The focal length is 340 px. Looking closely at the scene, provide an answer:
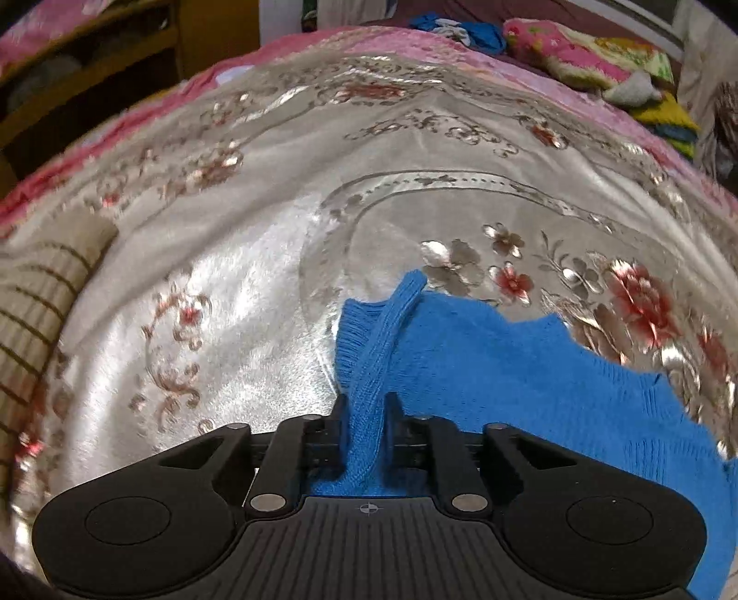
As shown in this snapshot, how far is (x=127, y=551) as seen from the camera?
0.03m

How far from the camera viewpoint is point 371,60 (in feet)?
1.85

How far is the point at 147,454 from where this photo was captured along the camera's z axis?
15.3 cm

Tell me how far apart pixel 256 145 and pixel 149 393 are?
0.29 meters

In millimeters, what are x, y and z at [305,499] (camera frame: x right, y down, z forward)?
(-12, 34, 58)

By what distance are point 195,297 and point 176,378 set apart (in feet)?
0.19

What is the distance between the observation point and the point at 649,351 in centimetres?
23.0

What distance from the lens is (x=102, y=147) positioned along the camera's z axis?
355 millimetres

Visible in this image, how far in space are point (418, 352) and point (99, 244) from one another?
0.934ft

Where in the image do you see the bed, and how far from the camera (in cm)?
(115,339), 19.1 cm

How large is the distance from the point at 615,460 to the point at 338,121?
428mm

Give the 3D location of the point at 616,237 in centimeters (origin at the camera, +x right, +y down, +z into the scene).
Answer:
(27.5, -9.0, 30.3)

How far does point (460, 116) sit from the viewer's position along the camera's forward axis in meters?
0.39

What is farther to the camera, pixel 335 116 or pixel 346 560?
pixel 335 116

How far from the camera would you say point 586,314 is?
0.802 feet

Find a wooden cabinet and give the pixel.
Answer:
(92, 64)

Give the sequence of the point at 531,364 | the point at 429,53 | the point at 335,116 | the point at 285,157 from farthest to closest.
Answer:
the point at 429,53 > the point at 335,116 > the point at 285,157 > the point at 531,364

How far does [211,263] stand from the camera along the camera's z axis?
0.23 metres

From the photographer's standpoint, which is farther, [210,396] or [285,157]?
[285,157]
